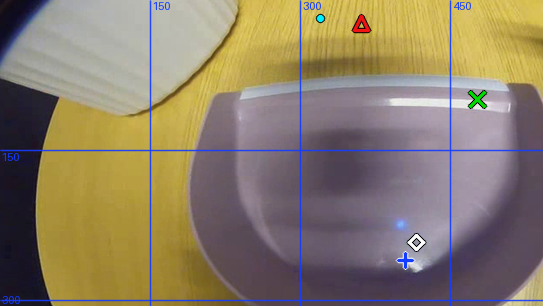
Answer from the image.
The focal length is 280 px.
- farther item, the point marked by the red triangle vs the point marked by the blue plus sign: The point marked by the red triangle
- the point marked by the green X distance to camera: 12.5 cm
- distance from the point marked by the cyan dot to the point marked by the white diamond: 21.4 cm
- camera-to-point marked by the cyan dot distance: 21.7 cm
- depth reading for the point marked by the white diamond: 12.3 cm
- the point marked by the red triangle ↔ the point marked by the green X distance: 12.2 cm
